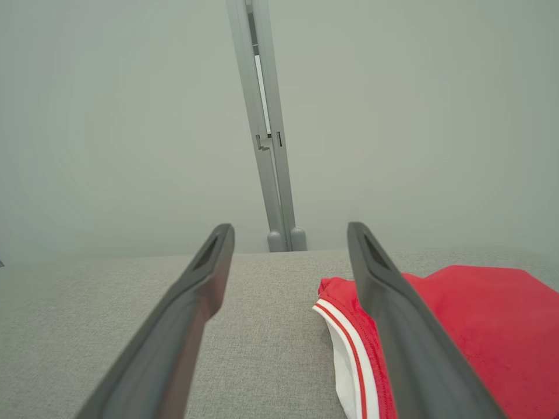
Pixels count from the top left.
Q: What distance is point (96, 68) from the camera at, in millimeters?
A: about 613 millimeters
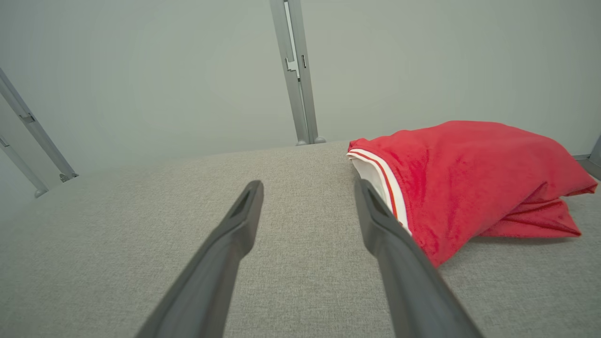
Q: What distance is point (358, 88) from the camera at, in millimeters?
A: about 673 millimeters
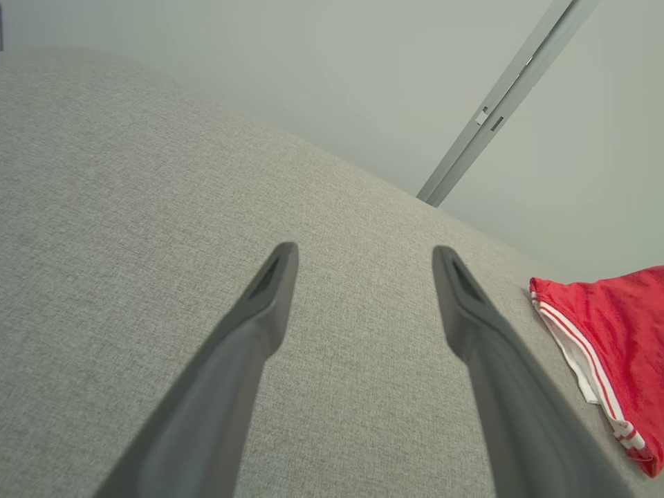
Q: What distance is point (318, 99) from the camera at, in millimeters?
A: about 688 millimeters
